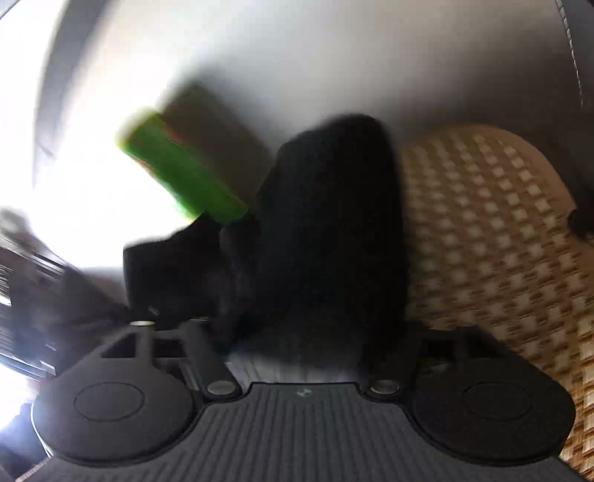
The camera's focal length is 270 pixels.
Query: quick check: point [187, 116] or point [255, 176] closer to cam? Tell me briefly.
Result: Between point [187, 116] and point [255, 176], the one that comes first in depth is point [187, 116].
Query: For my depth test, please say which of point [382, 103] and point [157, 379] is the farther object. Tell me briefly.
Result: Of point [382, 103] and point [157, 379], the one farther from the camera is point [382, 103].
Query: I want to know how far point [147, 109] is from the camera. (Unit: centimeters) Tell me briefly.
Result: Point [147, 109] has a depth from the camera of 23.9cm.
